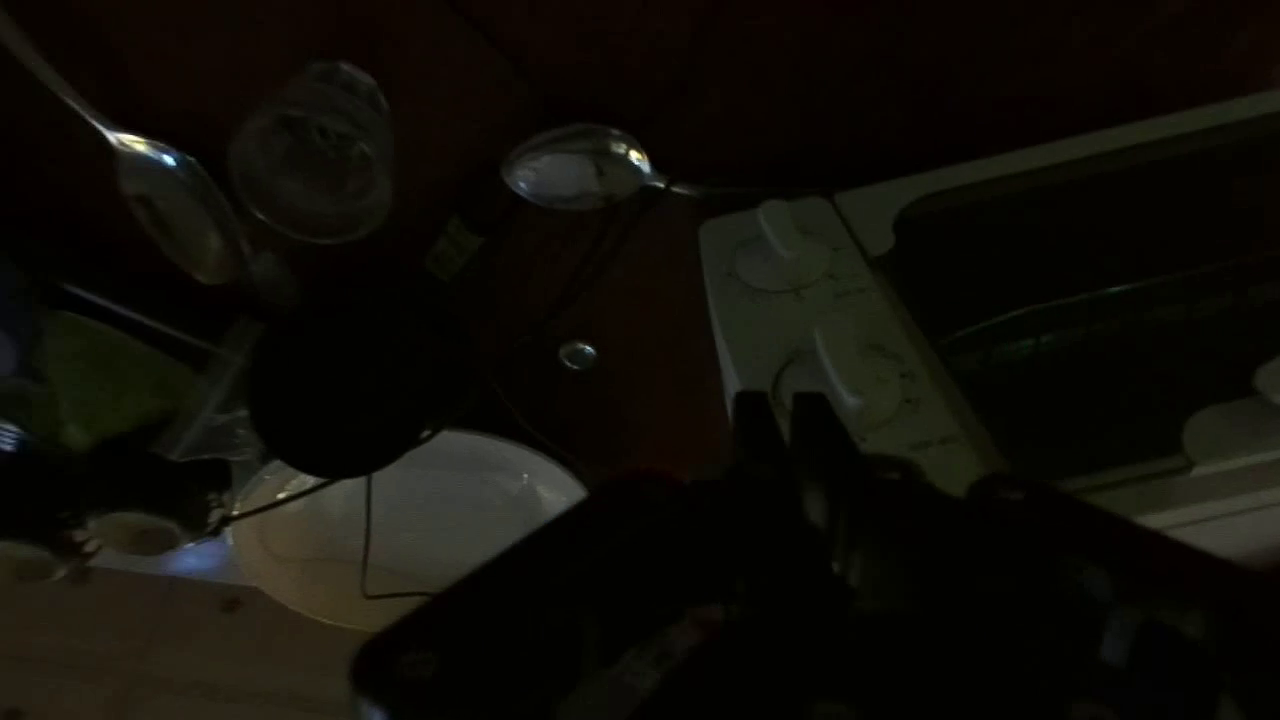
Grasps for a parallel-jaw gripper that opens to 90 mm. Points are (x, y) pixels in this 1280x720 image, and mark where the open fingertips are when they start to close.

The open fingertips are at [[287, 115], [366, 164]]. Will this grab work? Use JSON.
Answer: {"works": false, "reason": "too_narrow"}

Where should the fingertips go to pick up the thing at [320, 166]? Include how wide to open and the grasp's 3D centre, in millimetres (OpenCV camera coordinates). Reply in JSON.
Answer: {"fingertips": [[216, 92], [423, 186]], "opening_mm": 75, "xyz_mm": [-120, -83, 275]}

